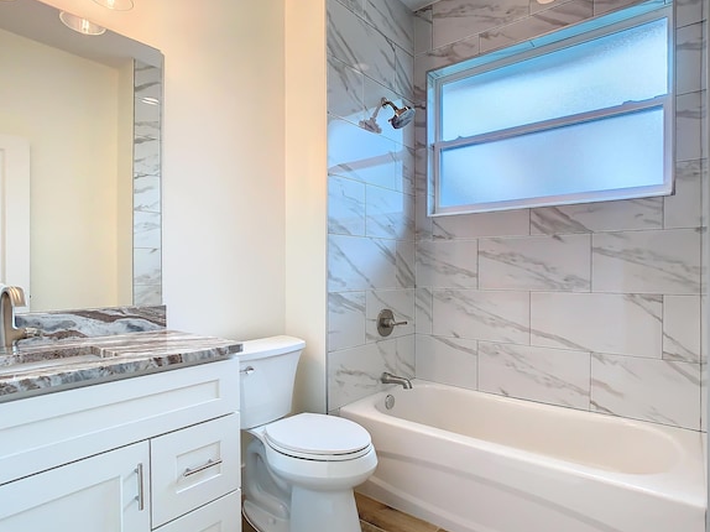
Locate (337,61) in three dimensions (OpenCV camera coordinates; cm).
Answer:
(-9, -107, 222)

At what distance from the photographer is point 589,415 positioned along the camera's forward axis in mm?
2053

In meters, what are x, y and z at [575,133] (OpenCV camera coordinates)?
(1.18, -0.71, 2.23)

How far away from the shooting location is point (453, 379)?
256 cm

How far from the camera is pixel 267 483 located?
194 cm

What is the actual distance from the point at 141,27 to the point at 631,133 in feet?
7.49

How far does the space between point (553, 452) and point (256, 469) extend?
58.6 inches

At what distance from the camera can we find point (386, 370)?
250cm

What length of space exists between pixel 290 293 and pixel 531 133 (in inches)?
64.3

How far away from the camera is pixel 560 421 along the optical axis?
82.8 inches

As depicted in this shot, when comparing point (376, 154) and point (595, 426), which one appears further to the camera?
point (376, 154)

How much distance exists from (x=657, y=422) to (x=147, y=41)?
2.81 m

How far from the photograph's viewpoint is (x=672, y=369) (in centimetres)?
188

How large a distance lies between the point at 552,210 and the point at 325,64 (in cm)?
140

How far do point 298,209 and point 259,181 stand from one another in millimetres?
250

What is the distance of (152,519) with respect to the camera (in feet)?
4.02

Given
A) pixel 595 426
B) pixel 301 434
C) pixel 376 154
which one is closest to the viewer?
pixel 301 434

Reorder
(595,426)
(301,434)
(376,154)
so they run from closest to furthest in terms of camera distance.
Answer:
(301,434)
(595,426)
(376,154)

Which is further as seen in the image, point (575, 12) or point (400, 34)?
point (400, 34)

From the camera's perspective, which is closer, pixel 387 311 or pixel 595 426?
pixel 595 426

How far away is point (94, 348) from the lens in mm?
1387

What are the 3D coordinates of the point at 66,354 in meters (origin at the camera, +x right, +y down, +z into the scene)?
(-0.93, 0.29, 1.37)

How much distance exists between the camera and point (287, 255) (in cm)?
233
